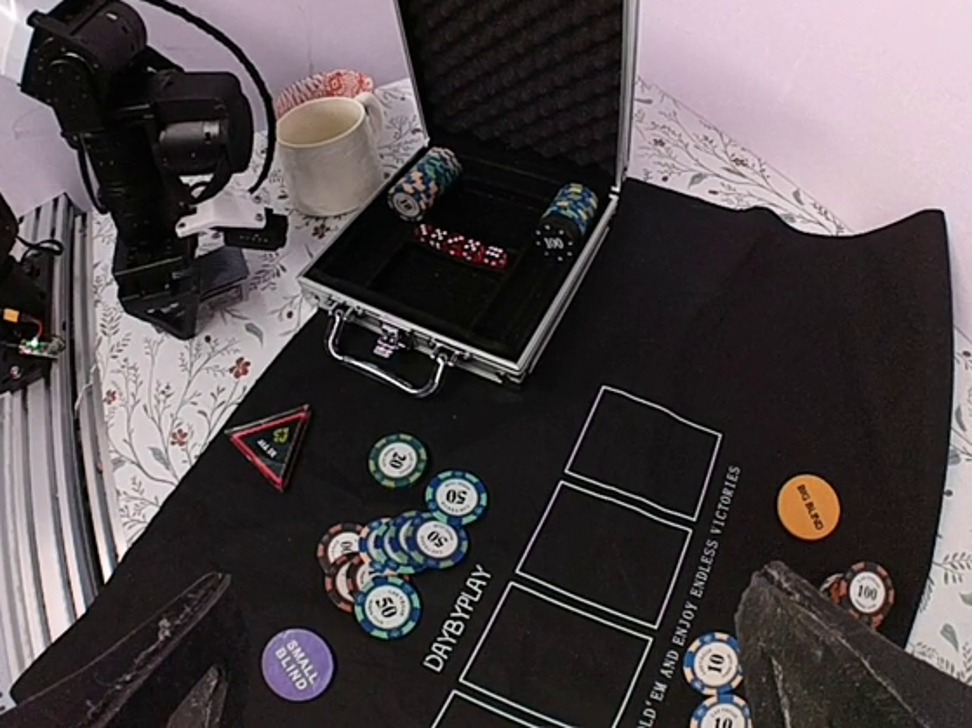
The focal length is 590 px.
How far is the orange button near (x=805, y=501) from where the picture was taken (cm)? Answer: I'd estimate 35.3cm.
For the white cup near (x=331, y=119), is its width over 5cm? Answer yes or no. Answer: Yes
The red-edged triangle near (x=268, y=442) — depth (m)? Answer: I'd say 0.404m.
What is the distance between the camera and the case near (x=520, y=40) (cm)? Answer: It's 44.1cm away.
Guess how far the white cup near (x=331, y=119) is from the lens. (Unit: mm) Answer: About 557mm from the camera.
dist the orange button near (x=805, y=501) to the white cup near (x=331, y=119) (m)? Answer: My estimate is 0.534m.
